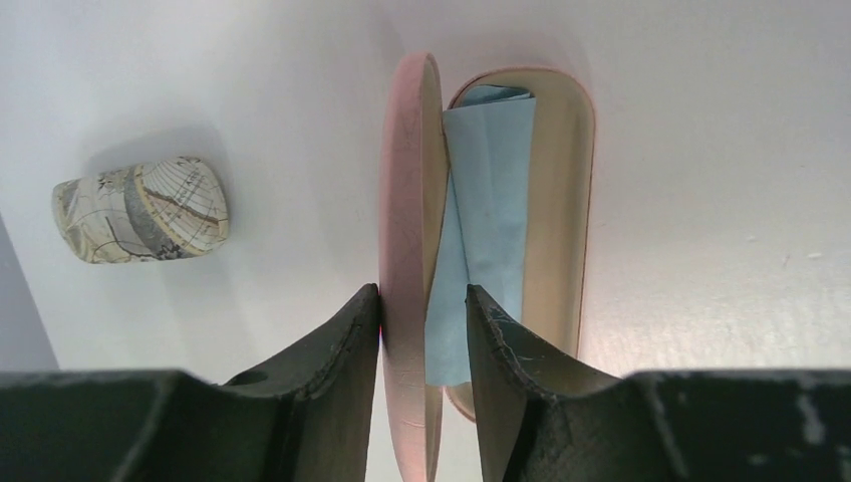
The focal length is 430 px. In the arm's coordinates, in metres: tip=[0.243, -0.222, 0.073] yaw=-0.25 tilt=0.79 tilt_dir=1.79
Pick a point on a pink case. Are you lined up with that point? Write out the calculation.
Pink case: pixel (406, 201)
Where the gripper would land if lowered vertically: (422, 294)
Offset right in the picture: about 0.003 m
Offset up in the picture: about 0.034 m
Picture right, in the arm's axes = (cos(yaw), sin(yaw)) = (cos(-0.25), sin(-0.25)) = (0.969, -0.247)
Picture up, in the arm's axes = (-sin(yaw), cos(yaw)) = (0.247, 0.969)
Move = offset right * picture right + offset up * picture up = 0.003 * (0.969, -0.247) + 0.034 * (0.247, 0.969) = (0.011, 0.032) m
Target = tip + move = (0.243, -0.222) + (0.011, 0.032) = (0.254, -0.190) m
Distance to move = sqrt(0.011^2 + 0.032^2) = 0.034 m
Lined up (within 0.02 m)? 0.034 >= 0.02, so no
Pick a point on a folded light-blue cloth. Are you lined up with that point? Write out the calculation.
Folded light-blue cloth: pixel (487, 201)
Where the gripper would land if lowered vertically: (422, 294)
Offset right in the picture: about 0.009 m
Offset up in the picture: about 0.028 m
Picture right, in the arm's axes = (cos(yaw), sin(yaw)) = (cos(-0.25), sin(-0.25)) = (0.969, -0.247)
Picture up, in the arm's axes = (-sin(yaw), cos(yaw)) = (0.247, 0.969)
Move = offset right * picture right + offset up * picture up = 0.009 * (0.969, -0.247) + 0.028 * (0.247, 0.969) = (0.016, 0.025) m
Target = tip + move = (0.243, -0.222) + (0.016, 0.025) = (0.259, -0.197) m
Distance to move = sqrt(0.016^2 + 0.025^2) = 0.030 m
Lined up (within 0.02 m)? 0.030 >= 0.02, so no
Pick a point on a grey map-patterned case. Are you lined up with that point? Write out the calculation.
Grey map-patterned case: pixel (140, 209)
Where the gripper would land if lowered vertically: (422, 294)
Offset right in the picture: about -0.195 m
Offset up in the picture: about 0.017 m
Picture right, in the arm's axes = (cos(yaw), sin(yaw)) = (cos(-0.25), sin(-0.25)) = (0.969, -0.247)
Picture up, in the arm's axes = (-sin(yaw), cos(yaw)) = (0.247, 0.969)
Move = offset right * picture right + offset up * picture up = -0.195 * (0.969, -0.247) + 0.017 * (0.247, 0.969) = (-0.185, 0.065) m
Target = tip + move = (0.243, -0.222) + (-0.185, 0.065) = (0.058, -0.157) m
Distance to move = sqrt((-0.185)^2 + 0.065^2) = 0.196 m
Lined up (within 0.02 m)? 0.196 >= 0.02, so no
